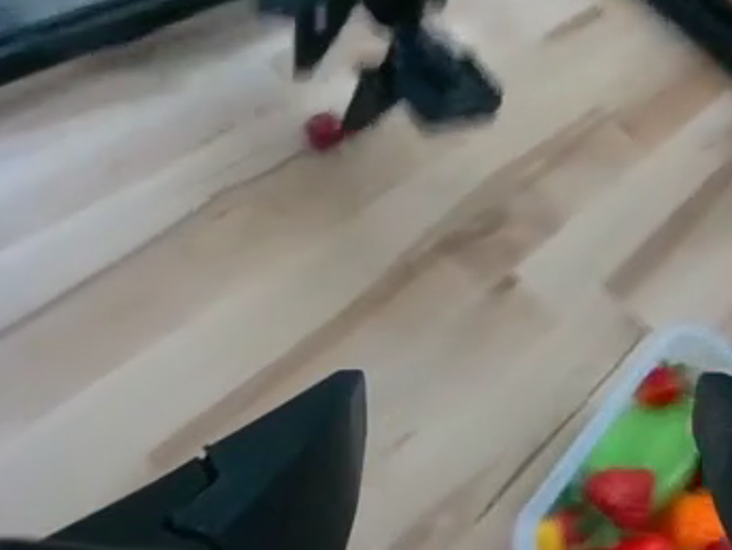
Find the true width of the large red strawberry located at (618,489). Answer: 3.3 cm
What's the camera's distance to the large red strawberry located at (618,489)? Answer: 31.4 cm
